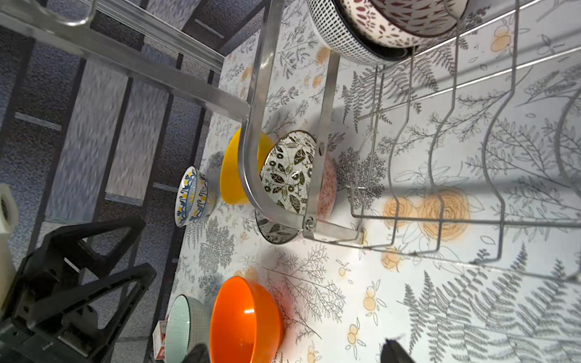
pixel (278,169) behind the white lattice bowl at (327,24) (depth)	0.151 m.
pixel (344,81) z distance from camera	0.354 m.
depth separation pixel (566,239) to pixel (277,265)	0.212 m.
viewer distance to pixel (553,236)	0.167 m.
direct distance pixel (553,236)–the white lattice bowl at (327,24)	0.191 m.
